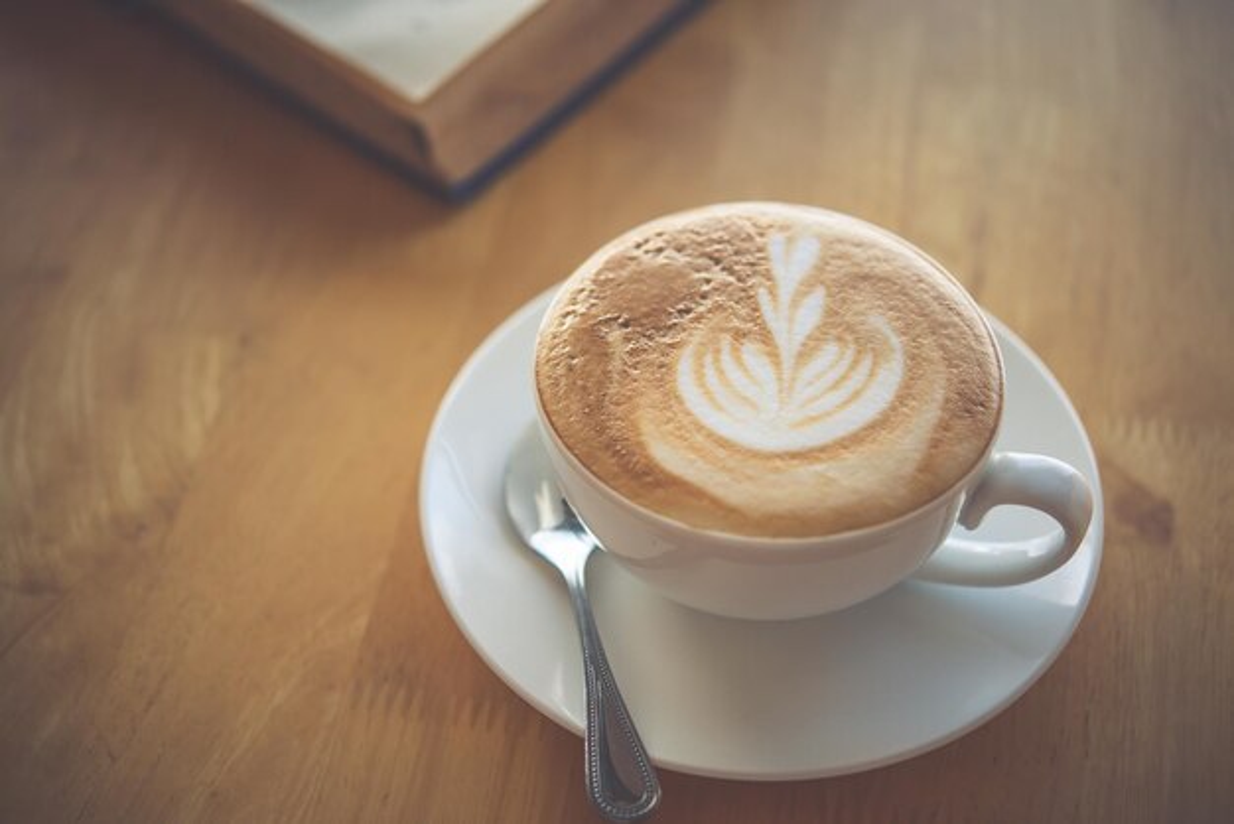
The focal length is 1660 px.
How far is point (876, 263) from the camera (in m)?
0.386
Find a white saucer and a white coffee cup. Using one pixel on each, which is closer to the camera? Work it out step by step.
White saucer: pixel (728, 661), depth: about 38.2 cm
White coffee cup: pixel (836, 552), depth: about 34.5 cm
Compare the depths: 34.5 < 38.2
Answer: white coffee cup
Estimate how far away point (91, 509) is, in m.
0.445
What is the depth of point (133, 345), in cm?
48.6
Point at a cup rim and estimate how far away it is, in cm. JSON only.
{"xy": [765, 537], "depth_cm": 34.3}
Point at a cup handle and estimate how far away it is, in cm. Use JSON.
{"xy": [1016, 554], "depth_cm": 38.0}
